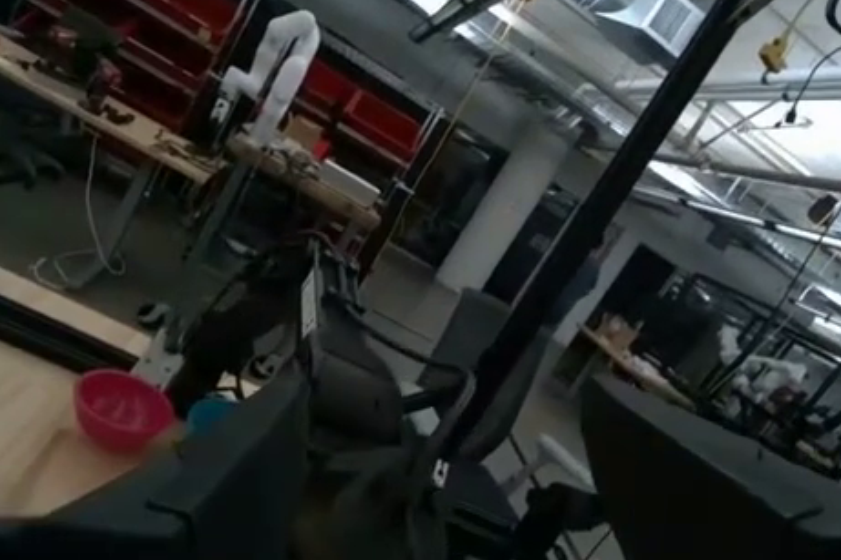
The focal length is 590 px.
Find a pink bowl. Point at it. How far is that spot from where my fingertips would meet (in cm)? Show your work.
Where the fingertips would meet: pixel (459, 406), depth ≈ 11.0 cm
Pink bowl: pixel (123, 409), depth ≈ 71.7 cm
Ahead = object depth − fingertip depth = 71.7 − 11.0 = 60.7 cm
Right of the fingertips ≈ -35.3 cm
Down from the fingertips ≈ 11.0 cm
Straight-line distance = √(ahead² + right² + down²) = √(60.7² + (-35.3)² + 11.0²) = 71.1 cm
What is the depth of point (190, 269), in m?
3.575
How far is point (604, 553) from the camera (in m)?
3.159
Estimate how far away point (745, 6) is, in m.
0.697
